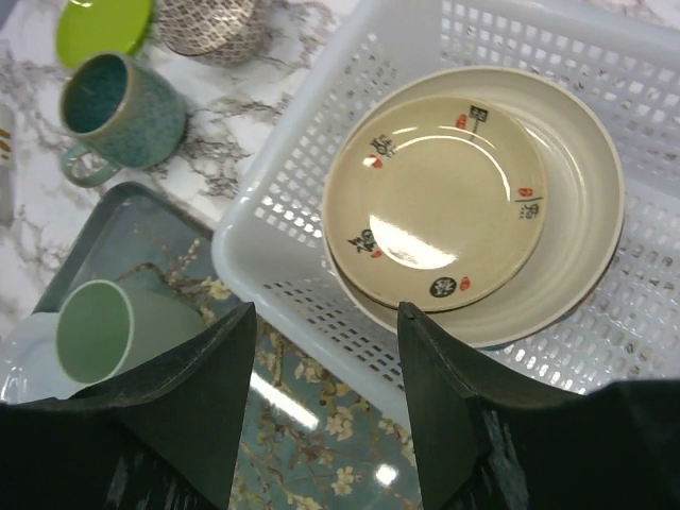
Query: In the camera image, if the gripper moves a little to the right, is it moving toward or away from the dark teal mug?
Result: away from
Query: Is a right pan the correct fix for the white lattice bin @ x=619, y=63 being off-centre?
Result: yes
Query: Suppose the image is mirrored across its vertical midline. Is the speckled bowl @ x=216, y=32 then left or right of centre?
Result: right
